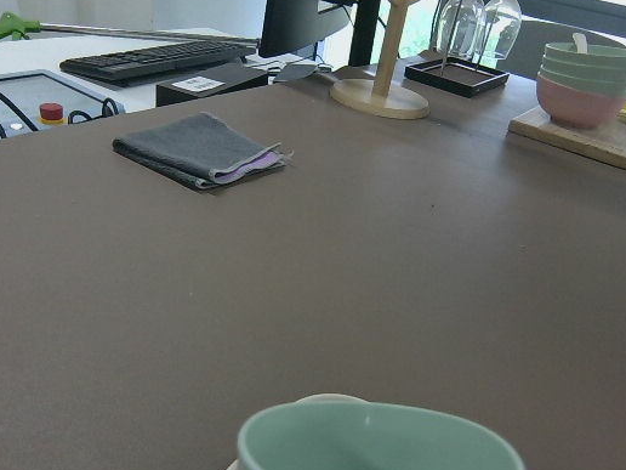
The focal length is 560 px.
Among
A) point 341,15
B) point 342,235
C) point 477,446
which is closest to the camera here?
point 477,446

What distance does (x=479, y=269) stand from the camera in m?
0.45

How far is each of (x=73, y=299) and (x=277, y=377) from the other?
0.14m

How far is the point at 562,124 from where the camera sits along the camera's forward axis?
0.83 m

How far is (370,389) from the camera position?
31.6 cm

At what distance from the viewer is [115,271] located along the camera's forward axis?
377 mm

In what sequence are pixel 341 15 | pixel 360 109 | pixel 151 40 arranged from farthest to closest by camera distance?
pixel 151 40
pixel 341 15
pixel 360 109

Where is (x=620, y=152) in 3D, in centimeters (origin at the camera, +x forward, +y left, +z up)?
(75.6, -41.4, 11.1)

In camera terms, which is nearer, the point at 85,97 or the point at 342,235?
the point at 342,235

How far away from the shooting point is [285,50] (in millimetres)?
907

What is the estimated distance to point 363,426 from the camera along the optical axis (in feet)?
0.56

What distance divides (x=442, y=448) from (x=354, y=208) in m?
0.36

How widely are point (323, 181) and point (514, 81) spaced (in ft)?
2.44

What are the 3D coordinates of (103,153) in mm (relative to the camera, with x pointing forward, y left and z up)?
(537, 196, 76)

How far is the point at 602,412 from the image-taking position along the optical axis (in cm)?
32.7

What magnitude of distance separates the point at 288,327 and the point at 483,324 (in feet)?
0.45

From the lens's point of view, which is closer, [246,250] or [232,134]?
[246,250]

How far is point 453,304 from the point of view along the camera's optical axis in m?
0.40

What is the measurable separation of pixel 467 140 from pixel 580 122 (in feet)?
0.63

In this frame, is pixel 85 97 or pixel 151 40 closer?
pixel 85 97

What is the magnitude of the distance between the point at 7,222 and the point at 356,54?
2.632 ft

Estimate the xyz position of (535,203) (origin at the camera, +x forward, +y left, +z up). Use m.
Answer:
(0.595, -0.236, 0.033)

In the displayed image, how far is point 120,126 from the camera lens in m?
0.60
